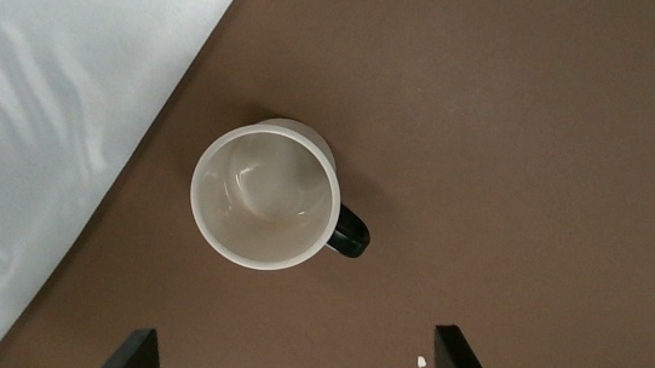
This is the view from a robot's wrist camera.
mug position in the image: (266, 190)
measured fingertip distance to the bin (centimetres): Bin not found
